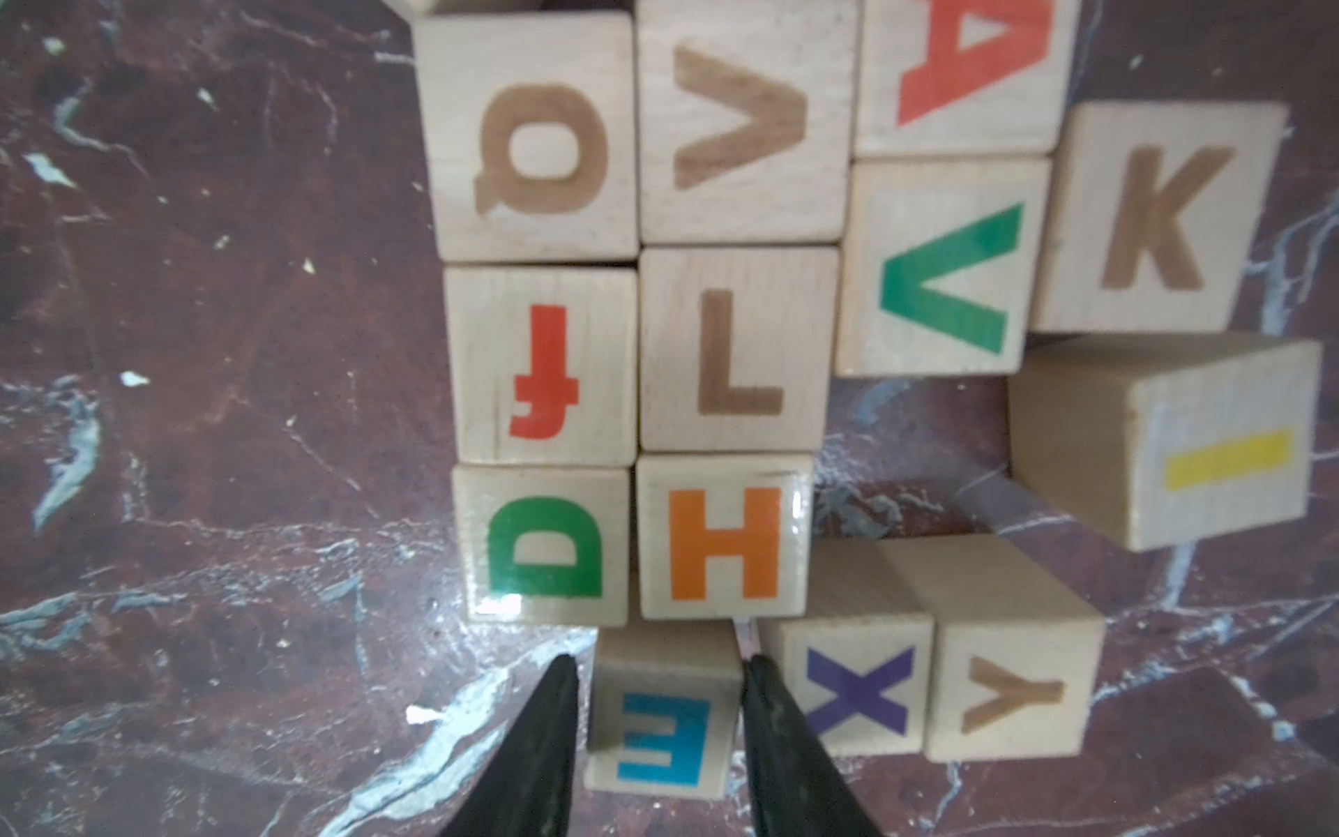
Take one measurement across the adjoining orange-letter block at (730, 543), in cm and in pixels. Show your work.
Real size ≈ 1.9 cm
Endpoints: (670, 545), (779, 543)
Size in pixels = √((779 - 670)² + (545 - 543)²) = 109 px
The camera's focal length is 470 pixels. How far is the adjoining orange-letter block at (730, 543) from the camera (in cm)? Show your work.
Depth = focal length · real size / size in pixels = 470 · 1.9 / 109 = 8.2 cm
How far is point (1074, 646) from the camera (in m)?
0.086
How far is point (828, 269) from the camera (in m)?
0.071
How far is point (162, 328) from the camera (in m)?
0.103
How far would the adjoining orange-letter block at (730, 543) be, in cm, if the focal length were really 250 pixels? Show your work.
Depth = focal length · real size / size in pixels = 250 · 1.9 / 109 = 4.4 cm
